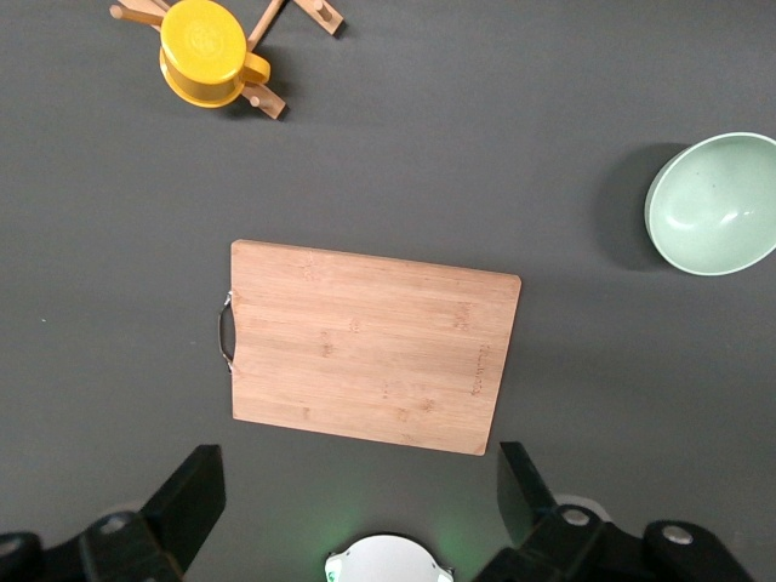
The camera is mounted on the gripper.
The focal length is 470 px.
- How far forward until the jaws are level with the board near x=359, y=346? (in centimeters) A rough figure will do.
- 40 cm
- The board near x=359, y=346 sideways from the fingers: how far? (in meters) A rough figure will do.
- 0.03 m left
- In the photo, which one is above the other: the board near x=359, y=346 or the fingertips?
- the board near x=359, y=346
